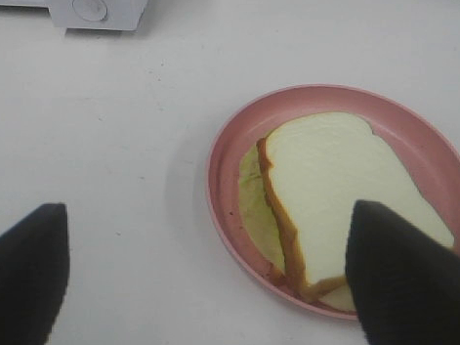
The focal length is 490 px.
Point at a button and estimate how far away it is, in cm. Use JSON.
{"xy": [92, 9], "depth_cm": 51.4}
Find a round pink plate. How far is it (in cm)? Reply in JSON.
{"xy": [439, 172], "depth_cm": 41.0}
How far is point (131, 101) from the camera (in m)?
0.485
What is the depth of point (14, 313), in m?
0.089
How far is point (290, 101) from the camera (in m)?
0.449
